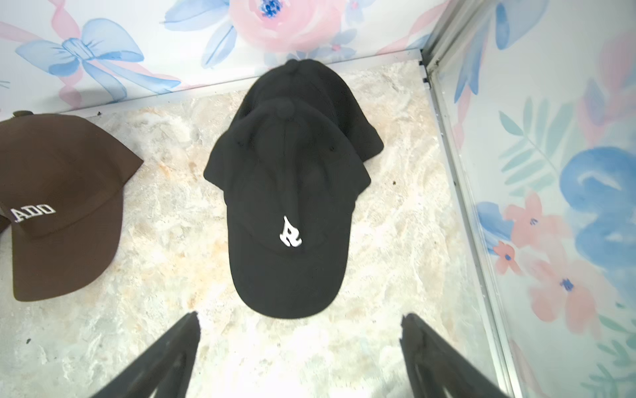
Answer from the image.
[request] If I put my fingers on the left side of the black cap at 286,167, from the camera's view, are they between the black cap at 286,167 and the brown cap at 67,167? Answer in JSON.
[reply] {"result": "yes"}
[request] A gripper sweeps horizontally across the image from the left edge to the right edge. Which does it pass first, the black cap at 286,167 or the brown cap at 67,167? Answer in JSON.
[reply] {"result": "the brown cap"}
